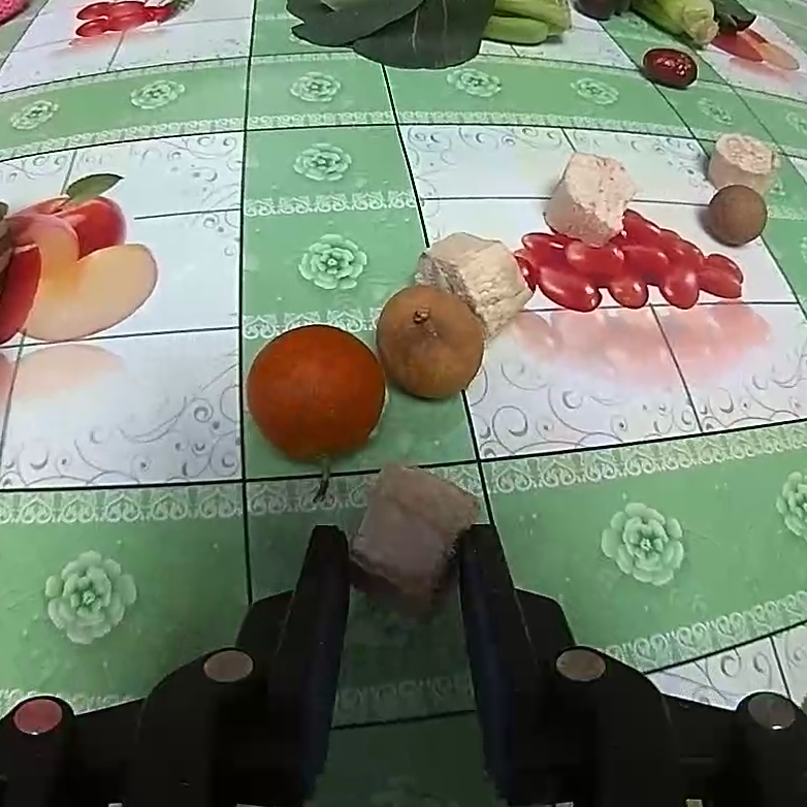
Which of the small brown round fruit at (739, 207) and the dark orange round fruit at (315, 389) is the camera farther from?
The small brown round fruit

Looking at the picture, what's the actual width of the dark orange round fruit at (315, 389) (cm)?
About 3.0 cm

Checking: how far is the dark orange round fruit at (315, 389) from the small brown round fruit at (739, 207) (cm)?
About 16.5 cm

